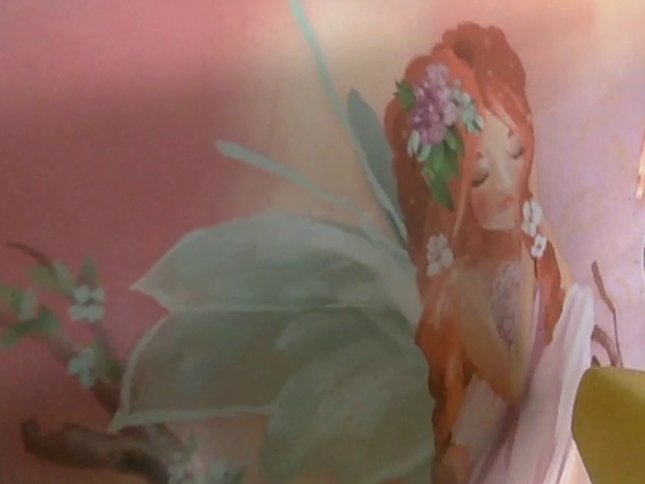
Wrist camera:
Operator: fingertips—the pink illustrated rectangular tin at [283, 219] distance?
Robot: 3.9 centimeters
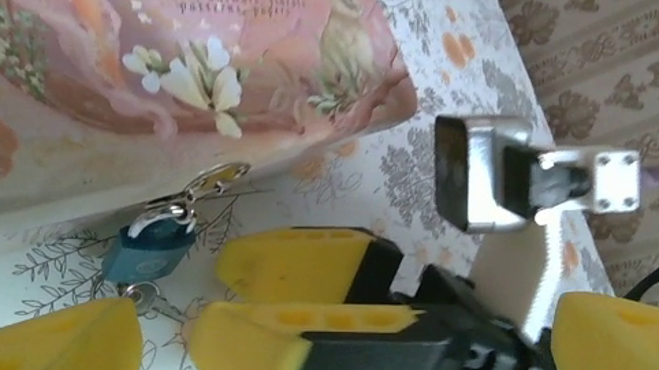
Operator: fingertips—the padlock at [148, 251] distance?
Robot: 10.5 centimeters
